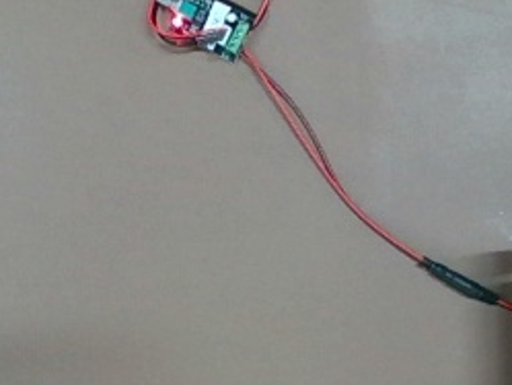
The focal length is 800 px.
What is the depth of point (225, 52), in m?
0.536
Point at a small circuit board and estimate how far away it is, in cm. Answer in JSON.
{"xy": [218, 21], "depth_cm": 52.9}
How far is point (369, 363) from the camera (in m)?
0.569
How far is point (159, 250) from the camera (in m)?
0.562
